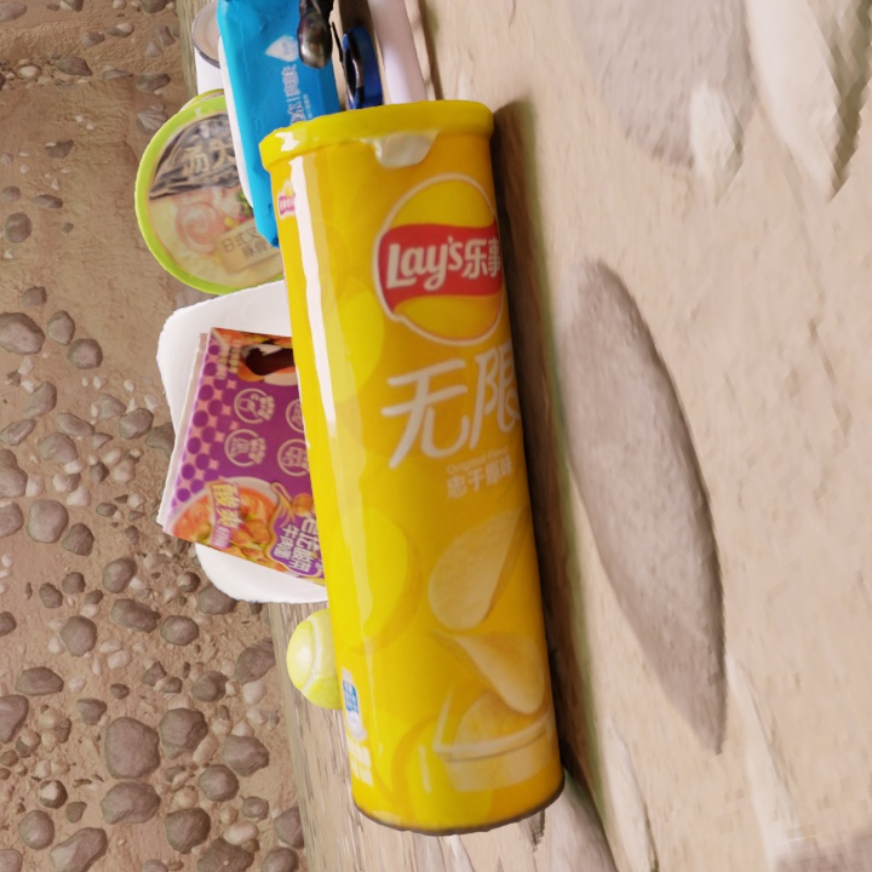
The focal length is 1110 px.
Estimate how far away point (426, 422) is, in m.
0.313
